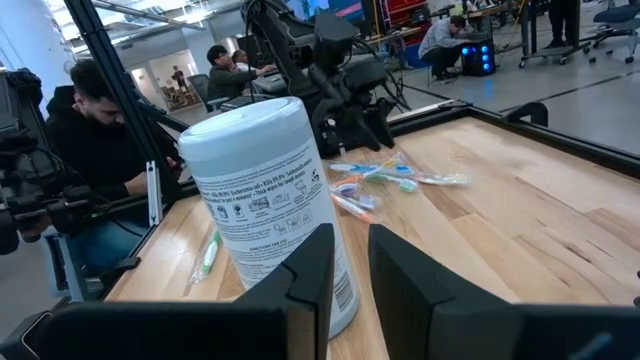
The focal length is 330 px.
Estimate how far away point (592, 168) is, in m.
0.437
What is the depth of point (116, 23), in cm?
434.6
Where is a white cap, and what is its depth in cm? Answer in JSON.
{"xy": [247, 126], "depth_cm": 22.5}
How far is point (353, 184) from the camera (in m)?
0.590
